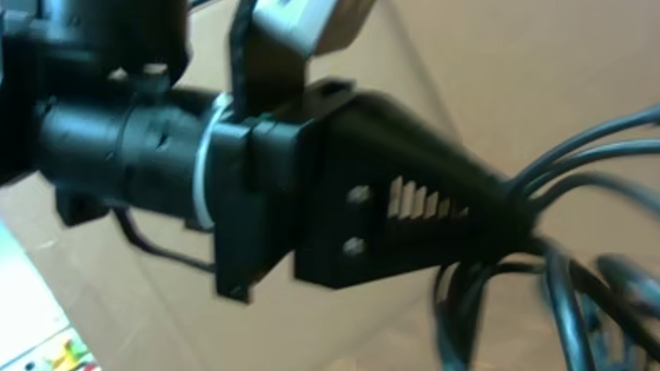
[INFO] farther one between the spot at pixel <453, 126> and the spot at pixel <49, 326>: the spot at pixel <49, 326>
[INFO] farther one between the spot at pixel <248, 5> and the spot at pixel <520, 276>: the spot at pixel <520, 276>
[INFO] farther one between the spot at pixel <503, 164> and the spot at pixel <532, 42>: the spot at pixel <503, 164>
